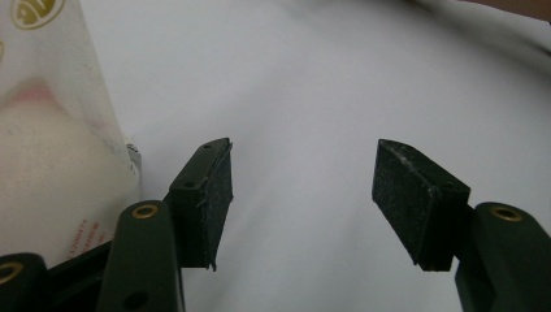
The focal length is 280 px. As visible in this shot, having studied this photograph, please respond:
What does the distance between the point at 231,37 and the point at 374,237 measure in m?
0.184

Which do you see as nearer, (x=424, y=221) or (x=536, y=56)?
(x=424, y=221)

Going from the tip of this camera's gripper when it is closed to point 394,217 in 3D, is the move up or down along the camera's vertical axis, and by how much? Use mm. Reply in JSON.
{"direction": "down", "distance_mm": 18}

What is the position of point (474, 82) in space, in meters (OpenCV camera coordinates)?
(0.186, -0.069, 0.260)

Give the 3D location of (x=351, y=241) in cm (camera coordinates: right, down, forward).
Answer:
(4.8, 5.3, 17.7)

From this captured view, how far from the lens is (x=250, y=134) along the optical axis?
19.3cm

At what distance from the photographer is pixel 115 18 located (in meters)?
0.212

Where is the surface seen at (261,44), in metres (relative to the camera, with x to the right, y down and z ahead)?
(-0.011, -0.091, 0.229)

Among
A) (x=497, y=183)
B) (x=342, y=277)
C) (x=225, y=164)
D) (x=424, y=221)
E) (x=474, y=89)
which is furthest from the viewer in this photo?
(x=474, y=89)

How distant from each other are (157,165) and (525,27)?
1.313 feet

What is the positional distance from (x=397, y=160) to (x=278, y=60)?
160mm

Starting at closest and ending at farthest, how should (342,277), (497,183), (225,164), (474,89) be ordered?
1. (225,164)
2. (342,277)
3. (497,183)
4. (474,89)

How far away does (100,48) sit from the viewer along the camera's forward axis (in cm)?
19.8

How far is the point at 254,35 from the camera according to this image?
0.761ft

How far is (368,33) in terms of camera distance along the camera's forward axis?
26.1cm

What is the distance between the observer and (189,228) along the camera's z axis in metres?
0.074

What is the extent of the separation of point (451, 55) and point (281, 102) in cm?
18.5

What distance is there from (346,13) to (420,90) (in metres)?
0.100

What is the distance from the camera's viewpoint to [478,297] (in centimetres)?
6.3

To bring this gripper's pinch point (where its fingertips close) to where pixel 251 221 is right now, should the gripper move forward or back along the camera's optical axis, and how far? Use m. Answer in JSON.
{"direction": "forward", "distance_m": 0.058}

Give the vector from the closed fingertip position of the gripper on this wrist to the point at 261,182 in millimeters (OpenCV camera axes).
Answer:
(-19, 15, 69)

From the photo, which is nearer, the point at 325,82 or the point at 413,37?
the point at 325,82

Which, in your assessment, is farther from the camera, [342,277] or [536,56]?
[536,56]

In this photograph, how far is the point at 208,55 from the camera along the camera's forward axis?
0.214 m

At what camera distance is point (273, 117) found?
20.3 cm

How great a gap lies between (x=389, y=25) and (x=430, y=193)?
25.0cm

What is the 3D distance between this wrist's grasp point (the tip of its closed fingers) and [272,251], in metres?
0.076
